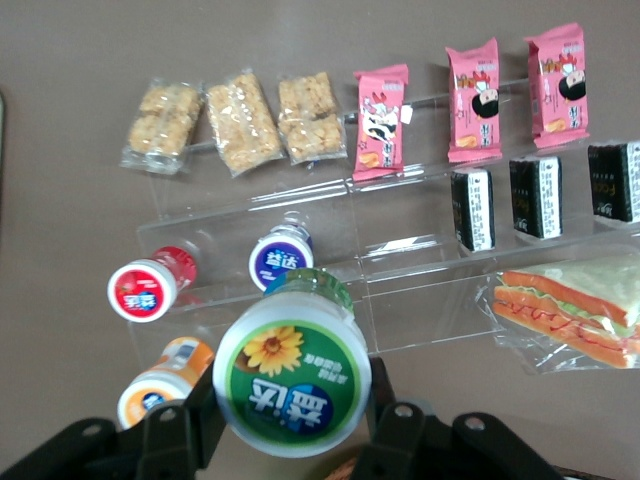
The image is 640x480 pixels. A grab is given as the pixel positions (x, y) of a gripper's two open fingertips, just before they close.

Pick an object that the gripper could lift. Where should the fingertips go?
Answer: [[347, 126], [405, 126]]

